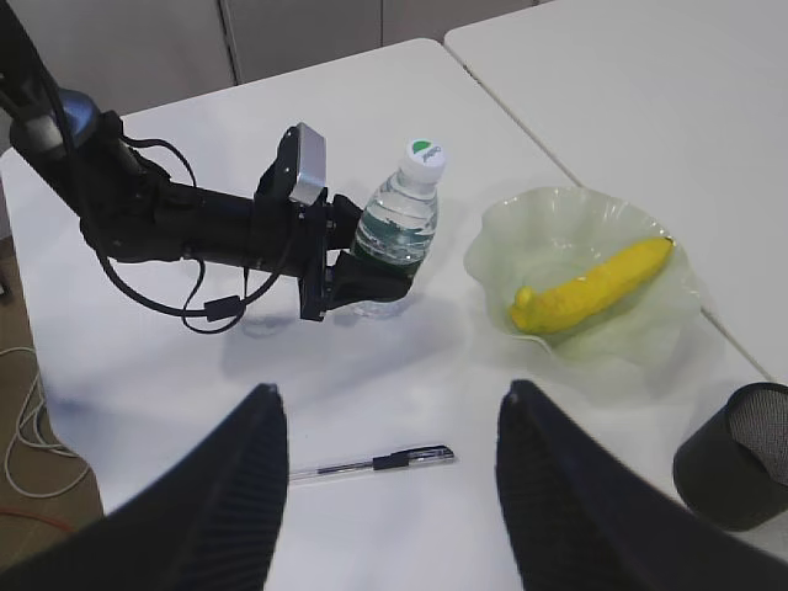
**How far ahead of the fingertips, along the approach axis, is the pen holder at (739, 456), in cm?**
22.7 cm

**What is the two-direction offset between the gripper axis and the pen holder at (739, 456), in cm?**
24.7 cm right and 21.9 cm down

